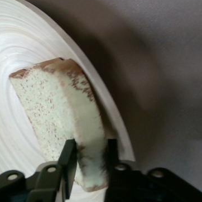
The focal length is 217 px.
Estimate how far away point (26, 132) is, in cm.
27.9
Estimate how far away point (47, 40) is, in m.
0.179
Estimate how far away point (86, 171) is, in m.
0.154
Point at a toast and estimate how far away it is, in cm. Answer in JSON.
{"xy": [59, 111], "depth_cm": 16.0}
